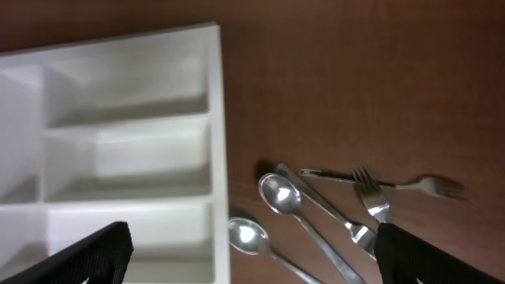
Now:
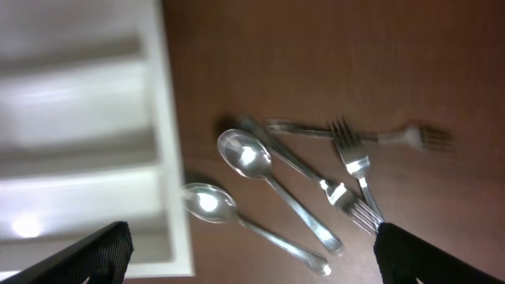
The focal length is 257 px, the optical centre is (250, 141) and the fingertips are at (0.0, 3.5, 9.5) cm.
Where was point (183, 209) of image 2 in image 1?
[227, 238]
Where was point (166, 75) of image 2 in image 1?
[222, 124]
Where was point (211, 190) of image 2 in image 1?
[249, 224]
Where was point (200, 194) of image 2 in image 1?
[240, 227]
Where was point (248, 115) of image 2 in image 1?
[283, 162]
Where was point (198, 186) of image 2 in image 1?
[239, 219]
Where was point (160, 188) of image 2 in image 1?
[208, 219]
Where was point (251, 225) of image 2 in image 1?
[281, 259]
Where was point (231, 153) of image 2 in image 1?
[268, 192]
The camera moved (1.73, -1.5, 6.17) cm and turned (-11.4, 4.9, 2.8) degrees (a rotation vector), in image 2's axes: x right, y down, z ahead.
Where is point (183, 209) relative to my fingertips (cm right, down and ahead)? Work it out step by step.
In image 1: (227, 238)
Lens distortion: small
With the camera's turn undone = (227, 238) rotated by (11.4, -4.9, -2.8) degrees = (210, 185)
Disparity in x = 210 − 183 = 27 px
Pixels from centre = 210 − 250 = -40 px
Depth = (focal length × move right − pixels from centre × move ahead) / disparity = (257 × 1.73 − (-40) × 6.17) / 27 = (444.61 − (-246.8)) / 27 = 691.41 / 27 = 25.6 cm
Right of the camera = (x − centre x) × depth / focal length = (183 − 250) × 25.6 / 257 = -6.7 cm
Down from the camera = (y − centre y) × depth / focal length = (209 − 141) × 25.6 / 257 = 6.8 cm
From the fingertips = (right, down, depth) − fingertips = (-6.7, 6.8, 25.6) − (0.0, 3.5, 9.5) = (-6.7, 3.3, 16.1) cm
If I closed now, would that point be between the fingertips? no
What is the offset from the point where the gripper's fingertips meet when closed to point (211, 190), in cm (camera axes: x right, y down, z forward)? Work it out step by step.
In image 1: (249, 224)
Lens distortion: small
With the camera's turn undone = (249, 224) rotated by (11.4, -4.9, -2.8) degrees = (230, 171)
Disparity in x = 230 − 211 = 19 px
Pixels from centre = 230 − 250 = -20 px
Depth = (focal length × move right − pixels from centre × move ahead) / disparity = (257 × 1.73 − (-20) × 6.17) / 19 = (444.61 − (-123.4)) / 19 = 568.01 / 19 = 29.9 cm
Right of the camera = (x − centre x) × depth / focal length = (211 − 250) × 29.9 / 257 = -4.5 cm
Down from the camera = (y − centre y) × depth / focal length = (190 − 141) × 29.9 / 257 = 5.7 cm
From the fingertips = (right, down, depth) − fingertips = (-4.5, 5.7, 29.9) − (0.0, 3.5, 9.5) = (-4.5, 2.2, 20.4) cm
If I closed now, would that point be between the fingertips? no
